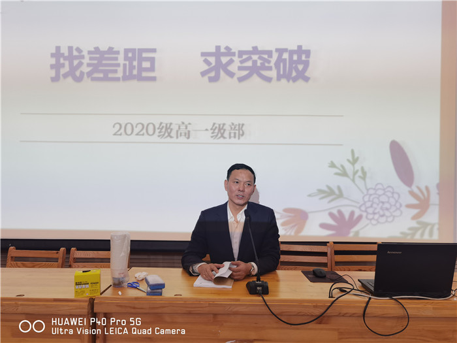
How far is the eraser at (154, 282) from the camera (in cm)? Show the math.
Edge pixels: (145, 281), (164, 282)
Actual size ≈ 8.9 cm
Size in pixels = √((164 - 145)² + (282 - 281)²) = 19 px
Focal length ≈ 360 px
Depth = focal length · actual size / size in pixels = 360 · 8.9 / 19 = 168.6 cm
